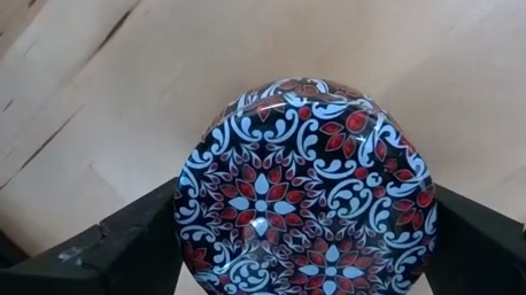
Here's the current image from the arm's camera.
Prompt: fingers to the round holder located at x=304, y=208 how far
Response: 0.027 meters

